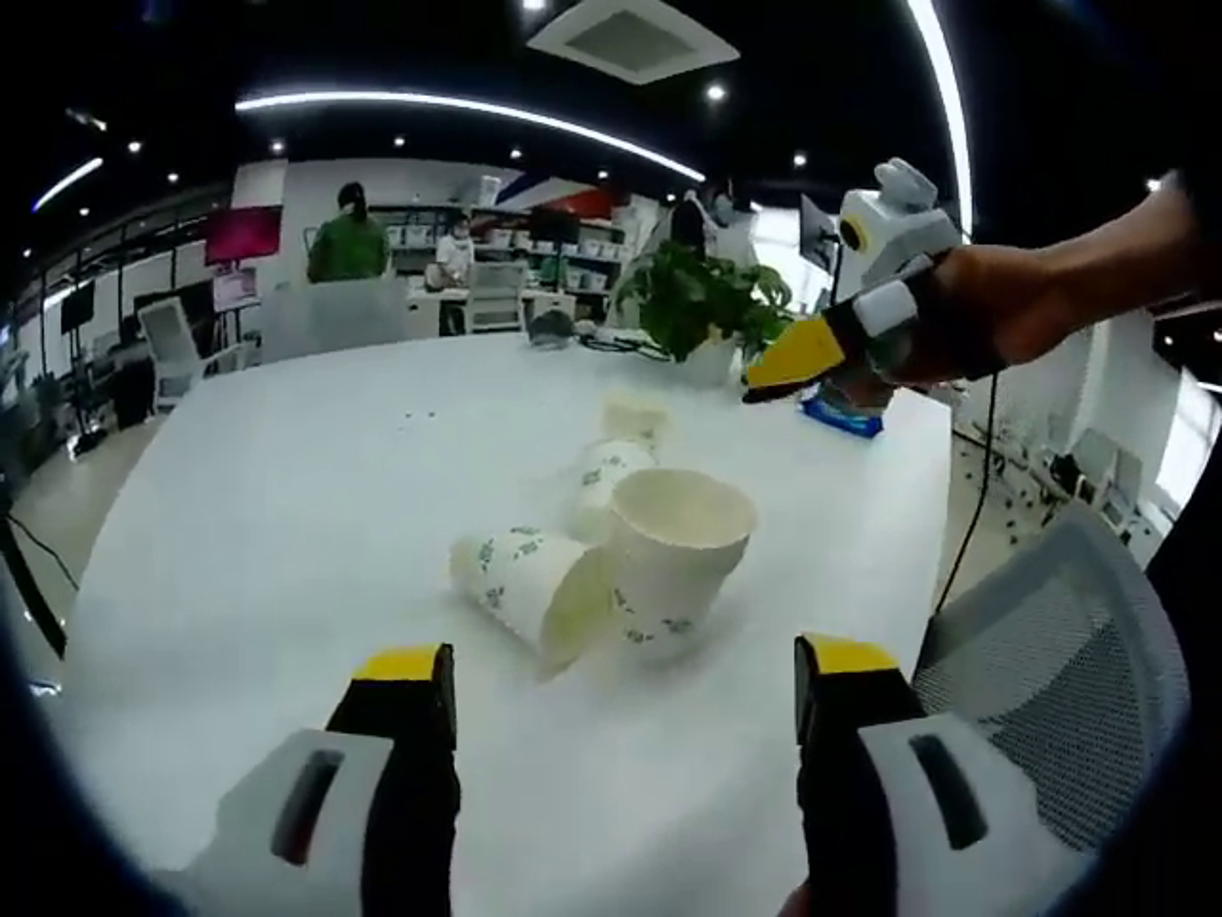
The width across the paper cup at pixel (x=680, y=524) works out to 0.057 m.
